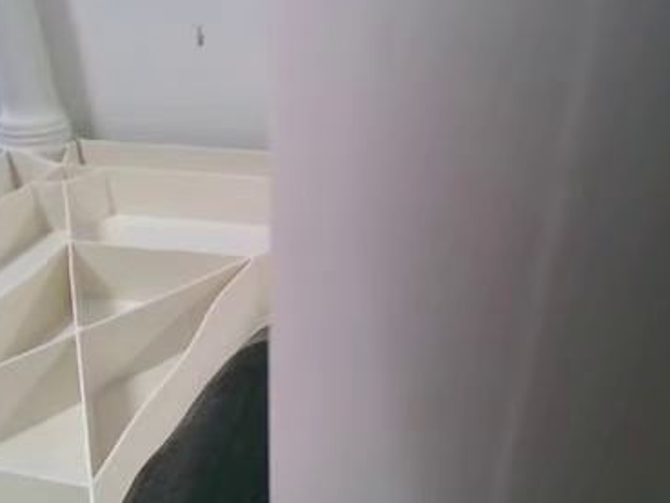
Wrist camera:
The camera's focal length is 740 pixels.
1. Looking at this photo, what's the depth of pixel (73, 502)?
9.2 inches
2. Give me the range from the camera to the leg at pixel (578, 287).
1.9 inches
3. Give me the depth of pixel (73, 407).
11.9 inches
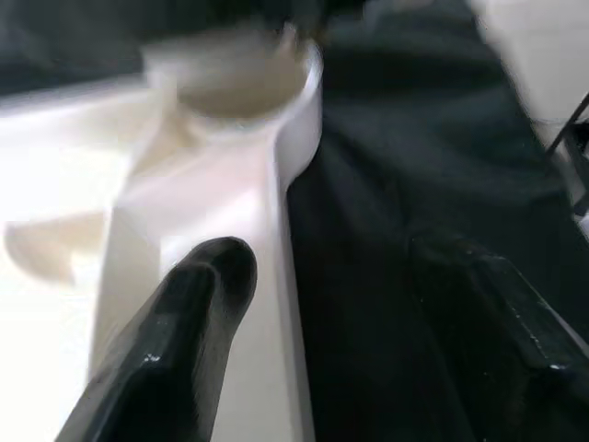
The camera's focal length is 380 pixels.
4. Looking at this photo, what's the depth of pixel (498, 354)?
2.4 inches
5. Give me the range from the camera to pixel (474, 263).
2.8 inches
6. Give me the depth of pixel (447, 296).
3.0 inches
